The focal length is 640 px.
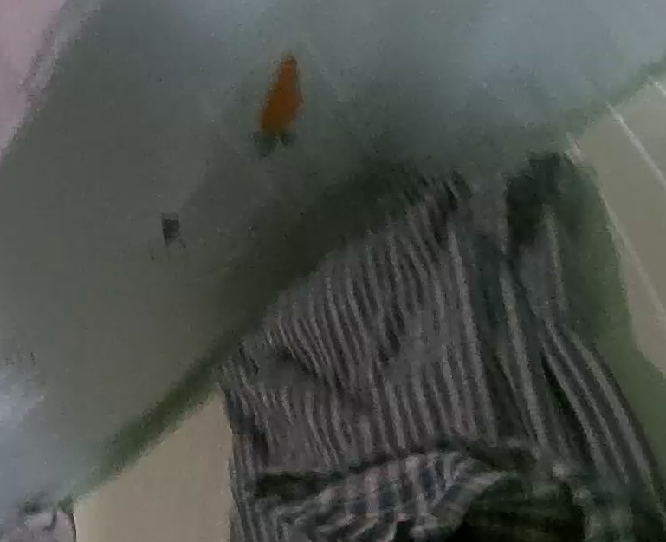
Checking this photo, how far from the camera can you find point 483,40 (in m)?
0.414

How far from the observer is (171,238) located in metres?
0.464

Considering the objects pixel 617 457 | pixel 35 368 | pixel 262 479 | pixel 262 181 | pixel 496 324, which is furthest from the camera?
pixel 35 368

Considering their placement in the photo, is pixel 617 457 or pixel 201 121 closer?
pixel 617 457

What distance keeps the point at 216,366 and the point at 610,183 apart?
1.259ft

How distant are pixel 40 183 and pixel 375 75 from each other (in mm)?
235

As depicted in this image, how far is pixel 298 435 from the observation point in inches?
14.21

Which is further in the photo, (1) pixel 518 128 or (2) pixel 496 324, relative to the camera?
(1) pixel 518 128

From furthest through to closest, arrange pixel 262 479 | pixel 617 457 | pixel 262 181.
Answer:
pixel 262 181
pixel 262 479
pixel 617 457

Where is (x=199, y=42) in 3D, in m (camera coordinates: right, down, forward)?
(-0.083, -0.139, 0.367)

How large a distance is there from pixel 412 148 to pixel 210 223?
15.7 centimetres

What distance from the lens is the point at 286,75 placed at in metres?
0.395

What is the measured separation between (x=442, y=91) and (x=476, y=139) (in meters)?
0.051

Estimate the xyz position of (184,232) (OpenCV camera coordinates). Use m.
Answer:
(-0.109, -0.030, 0.463)

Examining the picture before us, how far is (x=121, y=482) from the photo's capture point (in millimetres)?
626

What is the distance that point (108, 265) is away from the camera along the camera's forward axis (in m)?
0.469

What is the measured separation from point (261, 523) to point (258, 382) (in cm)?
12.9

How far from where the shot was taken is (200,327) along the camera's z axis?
0.546m

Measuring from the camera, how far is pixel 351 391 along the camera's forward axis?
357mm

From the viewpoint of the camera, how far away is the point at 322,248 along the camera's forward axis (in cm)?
51.9

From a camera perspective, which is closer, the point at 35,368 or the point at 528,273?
the point at 528,273

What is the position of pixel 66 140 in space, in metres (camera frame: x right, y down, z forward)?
(-0.175, -0.090, 0.391)

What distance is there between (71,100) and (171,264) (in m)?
0.155
